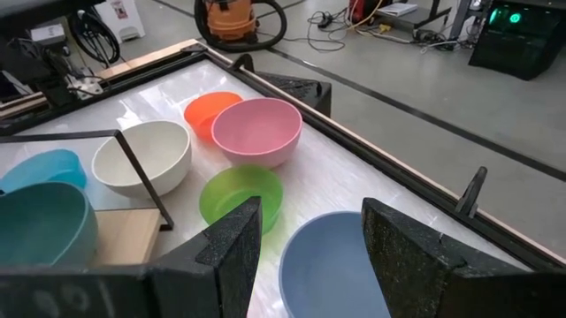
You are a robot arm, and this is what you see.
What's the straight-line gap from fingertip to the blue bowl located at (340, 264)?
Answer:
10.4 inches
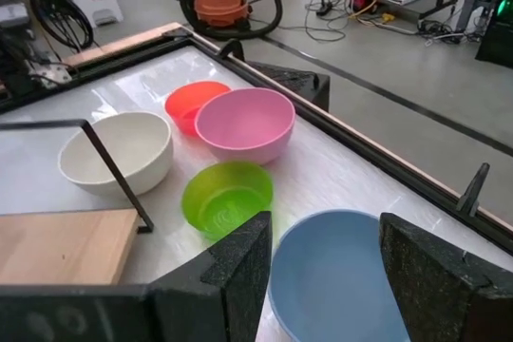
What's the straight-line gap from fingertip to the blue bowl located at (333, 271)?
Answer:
10.0 inches
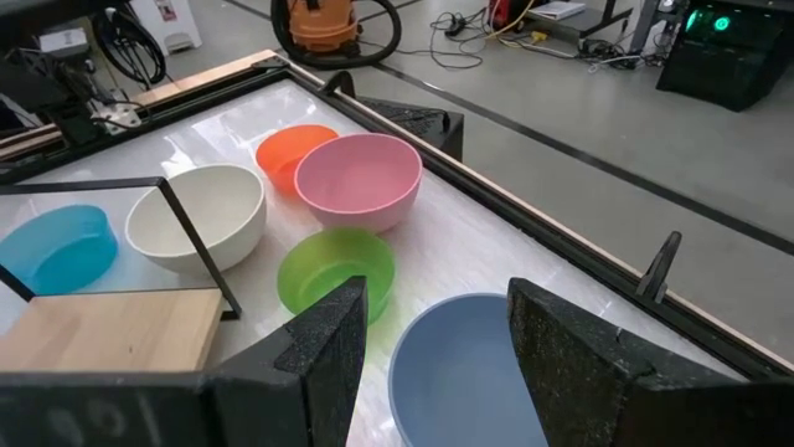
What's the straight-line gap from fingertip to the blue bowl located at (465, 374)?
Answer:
10.3 inches
